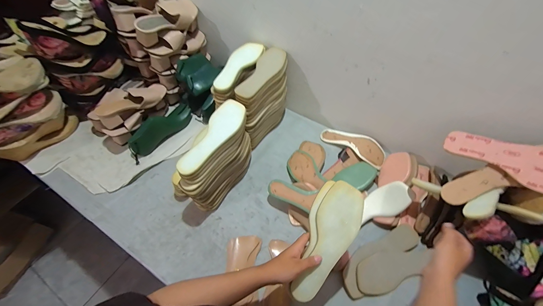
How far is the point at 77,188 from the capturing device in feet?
2.343

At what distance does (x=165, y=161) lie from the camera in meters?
0.789

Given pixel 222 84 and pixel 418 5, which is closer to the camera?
pixel 418 5

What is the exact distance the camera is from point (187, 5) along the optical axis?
0.816 meters

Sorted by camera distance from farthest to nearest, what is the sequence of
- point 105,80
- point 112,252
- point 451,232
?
point 112,252
point 105,80
point 451,232

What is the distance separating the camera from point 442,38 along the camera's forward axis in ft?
1.797

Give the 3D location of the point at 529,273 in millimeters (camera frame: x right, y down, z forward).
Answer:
(553, 258, 507)

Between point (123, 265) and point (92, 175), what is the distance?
2.636ft

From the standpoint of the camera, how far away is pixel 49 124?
745 mm

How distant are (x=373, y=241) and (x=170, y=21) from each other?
2.968ft

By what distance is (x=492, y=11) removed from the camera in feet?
1.641

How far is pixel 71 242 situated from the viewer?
1.293 meters

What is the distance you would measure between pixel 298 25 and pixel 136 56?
1.887ft

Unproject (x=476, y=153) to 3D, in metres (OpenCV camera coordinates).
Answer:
(0.486, 0.000, 0.563)

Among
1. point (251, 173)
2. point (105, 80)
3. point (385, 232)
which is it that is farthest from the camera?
point (105, 80)

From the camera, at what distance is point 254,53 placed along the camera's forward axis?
0.755 m

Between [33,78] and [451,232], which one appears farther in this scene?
[33,78]

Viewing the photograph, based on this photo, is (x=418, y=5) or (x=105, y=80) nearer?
(x=418, y=5)

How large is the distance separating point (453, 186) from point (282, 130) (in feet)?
1.752

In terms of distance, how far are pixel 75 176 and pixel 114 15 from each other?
0.507 metres

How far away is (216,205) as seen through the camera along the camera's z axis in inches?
27.09

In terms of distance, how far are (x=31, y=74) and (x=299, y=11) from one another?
784mm

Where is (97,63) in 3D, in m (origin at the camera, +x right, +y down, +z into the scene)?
(-0.595, -0.305, 0.810)
